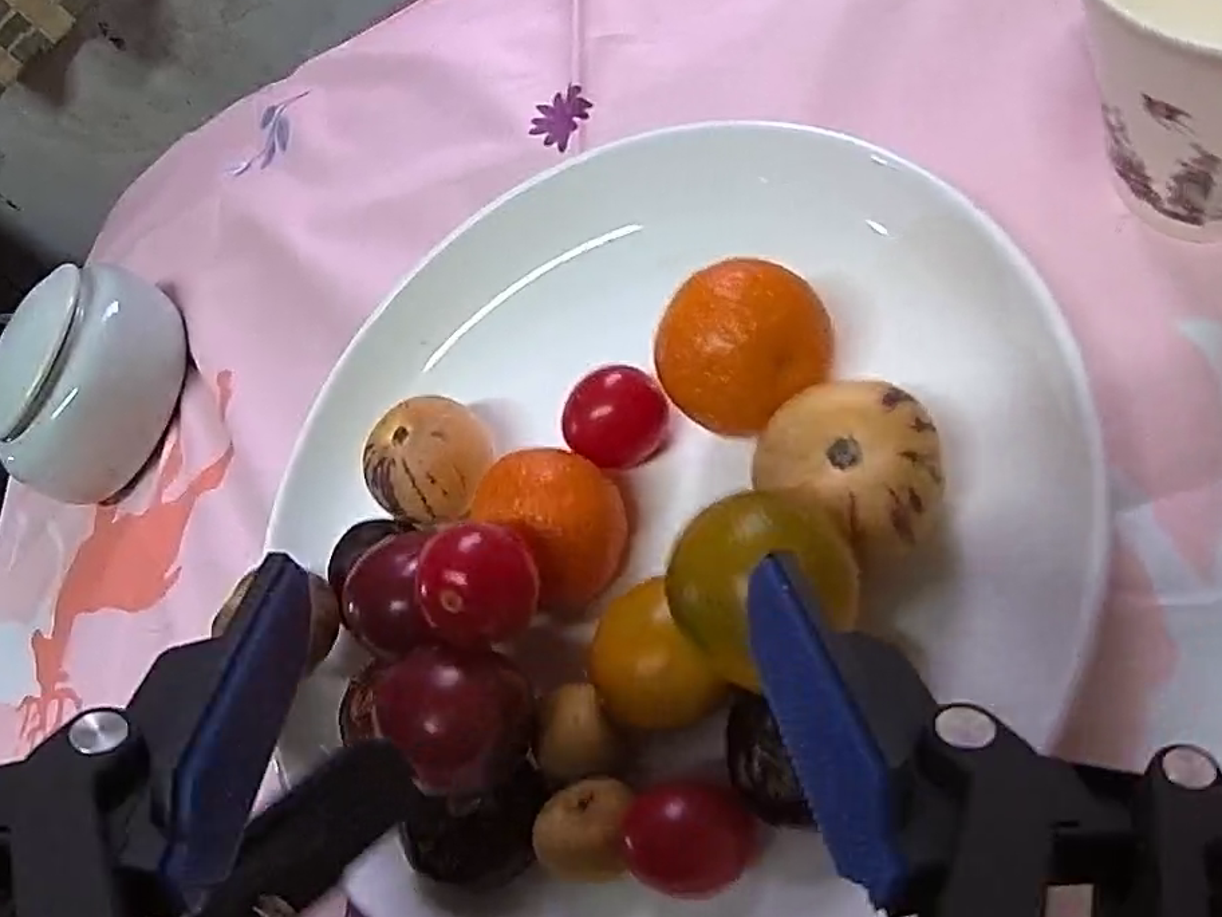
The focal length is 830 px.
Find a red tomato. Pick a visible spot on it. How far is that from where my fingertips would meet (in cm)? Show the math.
Where the fingertips would meet: pixel (541, 586), depth ~ 12.9 cm
Red tomato: pixel (614, 421), depth ~ 22.8 cm
Ahead = object depth - fingertip depth = 22.8 - 12.9 = 9.9 cm
Right of the fingertips ~ 2.1 cm
Down from the fingertips ~ -1.9 cm
Straight-line distance = sqrt(ahead**2 + right**2 + down**2) = sqrt(9.9**2 + 2.1**2 + (-1.9)**2) = 10.3 cm
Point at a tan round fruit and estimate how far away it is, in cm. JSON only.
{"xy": [852, 452], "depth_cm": 17.3}
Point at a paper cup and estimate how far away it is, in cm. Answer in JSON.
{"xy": [1187, 65], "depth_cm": 12.0}
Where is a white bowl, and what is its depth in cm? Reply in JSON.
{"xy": [86, 373], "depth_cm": 38.1}
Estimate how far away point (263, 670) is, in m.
0.10
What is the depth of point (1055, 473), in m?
0.16
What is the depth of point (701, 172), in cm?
25.5
